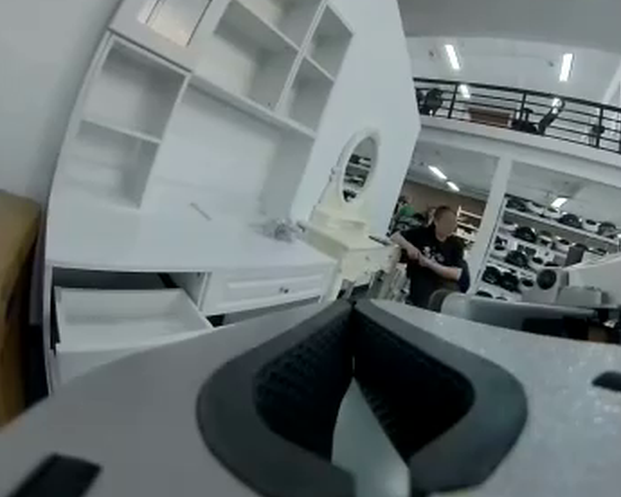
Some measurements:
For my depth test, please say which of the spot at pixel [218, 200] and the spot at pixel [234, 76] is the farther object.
spot at pixel [218, 200]
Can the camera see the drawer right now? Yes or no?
yes
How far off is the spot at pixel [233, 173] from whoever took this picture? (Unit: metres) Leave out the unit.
1.34
